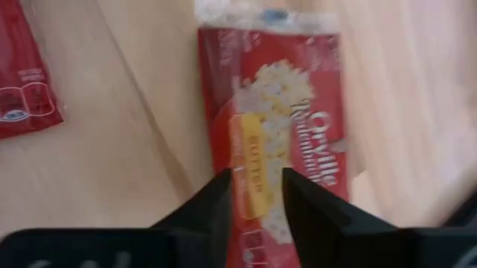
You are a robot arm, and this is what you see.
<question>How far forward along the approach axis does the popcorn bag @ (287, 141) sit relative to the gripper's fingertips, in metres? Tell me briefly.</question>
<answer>0.042 meters more.</answer>
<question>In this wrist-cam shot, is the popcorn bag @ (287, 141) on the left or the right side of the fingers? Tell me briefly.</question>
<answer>The popcorn bag @ (287, 141)? right.</answer>
